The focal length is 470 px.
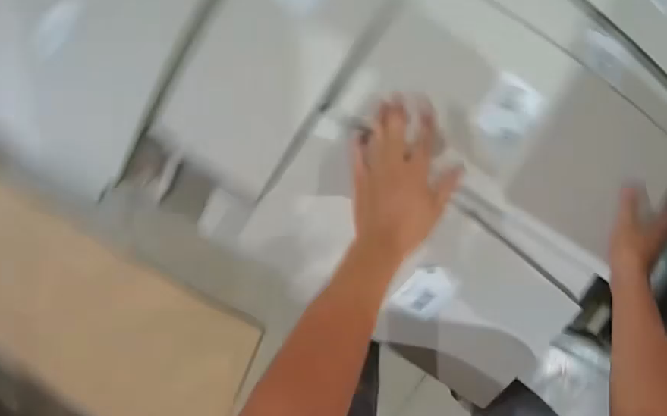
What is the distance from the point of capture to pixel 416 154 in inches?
20.88

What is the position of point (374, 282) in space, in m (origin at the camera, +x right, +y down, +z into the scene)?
(0.041, 0.075, 0.465)

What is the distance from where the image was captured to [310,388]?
0.361 metres

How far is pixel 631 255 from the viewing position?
0.449 metres

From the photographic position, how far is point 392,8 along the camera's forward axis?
1.768 feet

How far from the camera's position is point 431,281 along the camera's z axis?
24.08 inches

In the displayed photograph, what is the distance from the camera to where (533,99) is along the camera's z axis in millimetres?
533

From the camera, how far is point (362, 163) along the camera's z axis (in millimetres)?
549

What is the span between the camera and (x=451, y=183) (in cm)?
52.6

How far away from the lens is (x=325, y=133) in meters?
0.578
